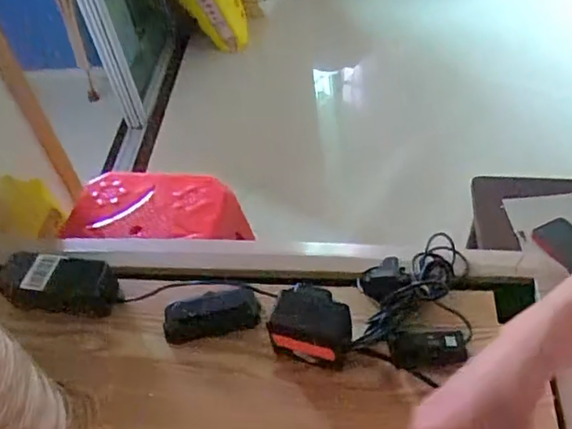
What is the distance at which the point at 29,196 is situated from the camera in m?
1.318

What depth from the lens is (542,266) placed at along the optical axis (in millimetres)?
682

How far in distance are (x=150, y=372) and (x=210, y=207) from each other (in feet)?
1.505

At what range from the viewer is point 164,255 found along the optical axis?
29.95 inches

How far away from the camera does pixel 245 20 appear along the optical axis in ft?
7.537

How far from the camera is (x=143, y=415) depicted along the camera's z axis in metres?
0.627

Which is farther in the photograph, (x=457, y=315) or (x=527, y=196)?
(x=527, y=196)

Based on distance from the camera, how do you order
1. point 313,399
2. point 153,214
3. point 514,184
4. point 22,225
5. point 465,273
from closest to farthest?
point 313,399
point 465,273
point 153,214
point 514,184
point 22,225

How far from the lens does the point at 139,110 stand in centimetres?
233.5

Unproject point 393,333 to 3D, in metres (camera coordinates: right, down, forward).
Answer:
(0.112, 0.124, 0.604)

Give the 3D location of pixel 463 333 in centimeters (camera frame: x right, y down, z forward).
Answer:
(18.5, 12.4, 60.8)

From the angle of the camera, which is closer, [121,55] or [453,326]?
[453,326]

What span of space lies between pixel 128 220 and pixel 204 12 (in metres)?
1.641

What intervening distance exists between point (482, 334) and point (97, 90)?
207.8cm

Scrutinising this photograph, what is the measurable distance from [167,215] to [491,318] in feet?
2.066

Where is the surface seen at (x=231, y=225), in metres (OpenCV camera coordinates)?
(-0.103, 0.021, 1.100)

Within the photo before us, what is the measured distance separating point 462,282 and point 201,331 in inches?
12.06

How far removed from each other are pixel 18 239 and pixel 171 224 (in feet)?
1.761

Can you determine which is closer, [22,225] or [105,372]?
[105,372]

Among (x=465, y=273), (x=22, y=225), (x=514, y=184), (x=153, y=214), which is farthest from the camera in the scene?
(x=22, y=225)

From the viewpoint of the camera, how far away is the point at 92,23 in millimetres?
2063

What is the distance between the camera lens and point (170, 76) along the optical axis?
227.1 cm

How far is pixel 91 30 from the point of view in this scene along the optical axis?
2088 millimetres
